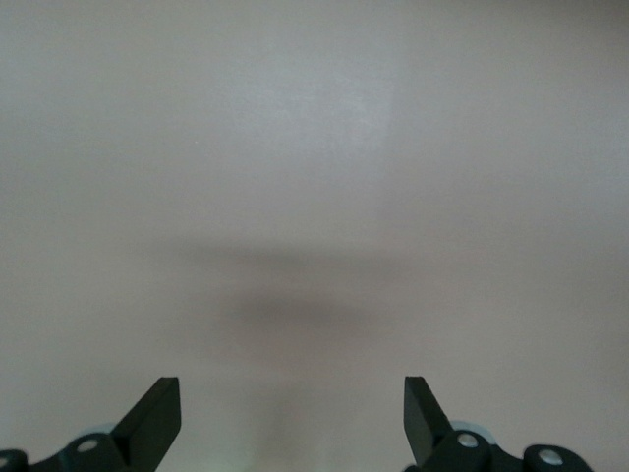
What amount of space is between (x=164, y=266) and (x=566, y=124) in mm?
616

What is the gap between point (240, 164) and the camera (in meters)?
0.540

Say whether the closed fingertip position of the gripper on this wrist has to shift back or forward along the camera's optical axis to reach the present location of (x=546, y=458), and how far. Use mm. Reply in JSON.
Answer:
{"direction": "back", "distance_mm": 70}

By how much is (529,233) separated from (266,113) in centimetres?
42.1

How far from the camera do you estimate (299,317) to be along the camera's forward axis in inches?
23.10

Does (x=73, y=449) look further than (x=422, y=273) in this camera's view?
No

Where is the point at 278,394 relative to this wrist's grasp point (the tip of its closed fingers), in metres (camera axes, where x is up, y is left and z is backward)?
(-0.187, 0.053, -0.449)

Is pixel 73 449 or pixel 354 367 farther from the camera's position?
pixel 354 367

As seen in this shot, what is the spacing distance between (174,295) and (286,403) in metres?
0.250

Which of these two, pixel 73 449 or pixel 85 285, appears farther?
pixel 85 285

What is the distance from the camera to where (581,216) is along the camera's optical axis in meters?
0.560

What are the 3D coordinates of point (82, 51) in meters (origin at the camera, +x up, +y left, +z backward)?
(0.252, 0.315, -0.505)

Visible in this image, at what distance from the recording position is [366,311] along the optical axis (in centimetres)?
58.6

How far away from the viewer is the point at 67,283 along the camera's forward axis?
0.572 m

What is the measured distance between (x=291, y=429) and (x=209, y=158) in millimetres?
450

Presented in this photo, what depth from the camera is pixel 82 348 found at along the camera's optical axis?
593 millimetres

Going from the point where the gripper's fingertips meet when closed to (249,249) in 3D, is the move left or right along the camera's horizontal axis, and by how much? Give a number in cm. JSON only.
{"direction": "left", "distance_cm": 9.1}

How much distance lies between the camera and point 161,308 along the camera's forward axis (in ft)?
1.908

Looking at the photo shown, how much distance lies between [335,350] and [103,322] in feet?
1.189

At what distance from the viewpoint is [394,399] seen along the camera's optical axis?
615mm

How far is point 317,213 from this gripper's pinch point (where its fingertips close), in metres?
0.404

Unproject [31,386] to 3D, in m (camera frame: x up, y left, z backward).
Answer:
(-0.235, 0.458, -0.606)

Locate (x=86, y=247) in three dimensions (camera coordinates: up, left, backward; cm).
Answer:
(-1.0, 34.2, -56.1)

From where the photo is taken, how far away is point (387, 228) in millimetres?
560

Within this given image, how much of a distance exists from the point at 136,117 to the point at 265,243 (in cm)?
25.0
